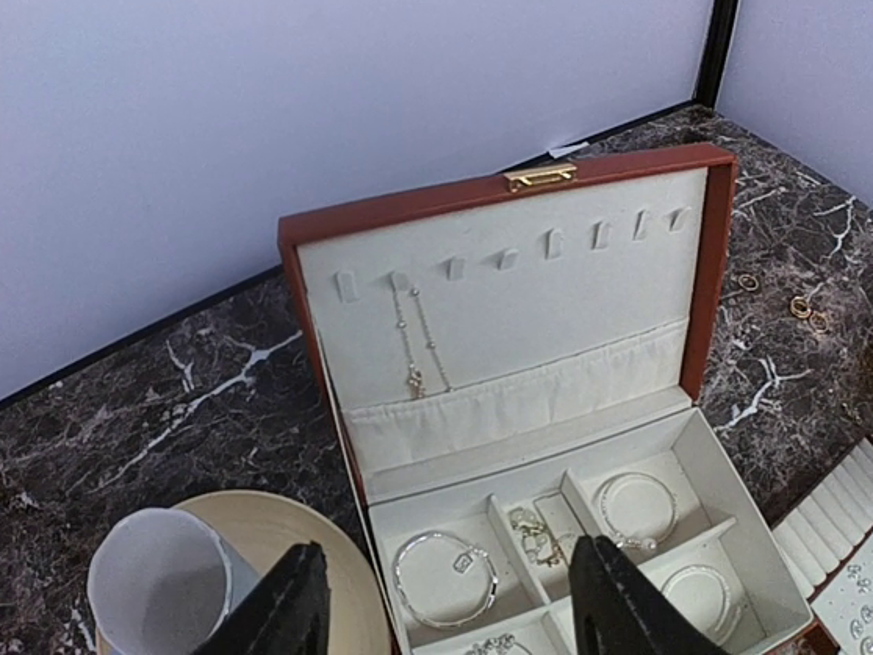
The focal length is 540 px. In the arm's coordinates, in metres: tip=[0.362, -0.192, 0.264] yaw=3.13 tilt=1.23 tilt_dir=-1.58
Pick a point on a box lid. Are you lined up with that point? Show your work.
Box lid: pixel (543, 299)
Spot straight below the gripper: below the image
Error right in the image: about 0.049 m
Error up in the image: about 0.166 m
Image right, in the arm's axes = (cos(yaw), sin(yaw)) = (cos(3.13), sin(3.13)) = (-1.000, 0.012)
Image up, in the arm's axes = (-sin(yaw), cos(yaw)) = (-0.012, -1.000)
Move = error right * image right + error up * image up = 0.049 * (-1.000, 0.012) + 0.166 * (-0.012, -1.000) = (-0.051, -0.165) m
Goal = tip + move = (0.362, -0.192) + (-0.051, -0.165) = (0.311, -0.357) m
Distance to move = sqrt((-0.051)^2 + (-0.165)^2) = 0.173 m
Lined up (within 0.02 m)? 0.173 >= 0.02, so no
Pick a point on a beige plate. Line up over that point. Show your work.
Beige plate: pixel (262, 526)
Spot straight below the gripper: below the image
Error right in the image: about -0.130 m
Error up in the image: about 0.093 m
Image right, in the arm's axes = (cos(yaw), sin(yaw)) = (cos(3.13), sin(3.13)) = (-1.000, 0.012)
Image up, in the arm's axes = (-sin(yaw), cos(yaw)) = (-0.012, -1.000)
Move = error right * image right + error up * image up = -0.130 * (-1.000, 0.012) + 0.093 * (-0.012, -1.000) = (0.129, -0.095) m
Goal = tip + move = (0.362, -0.192) + (0.129, -0.095) = (0.491, -0.287) m
Distance to move = sqrt(0.129^2 + (-0.095)^2) = 0.160 m
Lined up before the move (within 0.02 m)? 0.160 >= 0.02, so no
